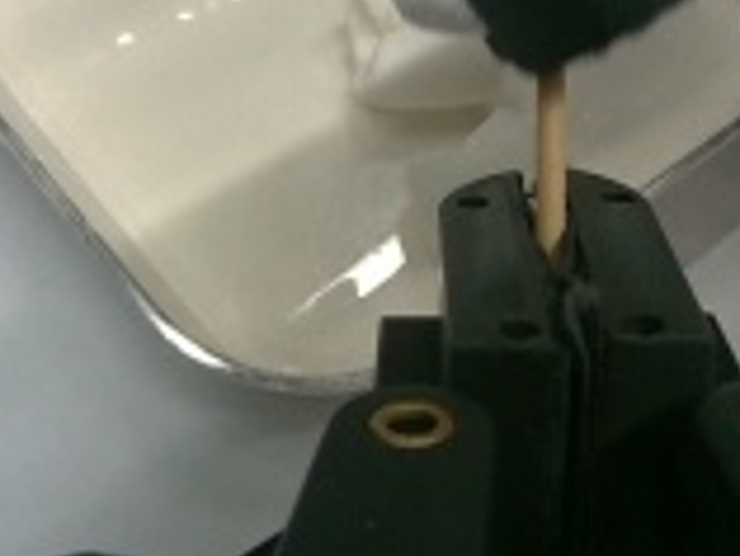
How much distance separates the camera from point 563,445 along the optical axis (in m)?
0.079

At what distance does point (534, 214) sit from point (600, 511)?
0.033 metres

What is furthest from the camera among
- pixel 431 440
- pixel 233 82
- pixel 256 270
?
pixel 233 82

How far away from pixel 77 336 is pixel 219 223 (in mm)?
30

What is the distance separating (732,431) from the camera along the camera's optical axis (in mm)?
70

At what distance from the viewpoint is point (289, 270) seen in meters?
0.172

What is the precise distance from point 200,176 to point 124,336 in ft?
0.105

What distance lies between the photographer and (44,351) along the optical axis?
16.6cm

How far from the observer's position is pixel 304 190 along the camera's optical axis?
0.592ft

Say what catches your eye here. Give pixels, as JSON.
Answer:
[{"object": "thin wooden stick", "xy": [549, 143]}]

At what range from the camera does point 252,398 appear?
0.535 feet

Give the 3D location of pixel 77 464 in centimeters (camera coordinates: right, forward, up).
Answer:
(-4.3, 15.7, -2.8)

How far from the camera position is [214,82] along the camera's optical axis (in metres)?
0.193

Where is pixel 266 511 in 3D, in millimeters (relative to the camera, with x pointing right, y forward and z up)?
(-15, 154, -34)

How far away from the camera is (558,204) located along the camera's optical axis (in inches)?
3.89

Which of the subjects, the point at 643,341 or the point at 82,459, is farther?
the point at 82,459
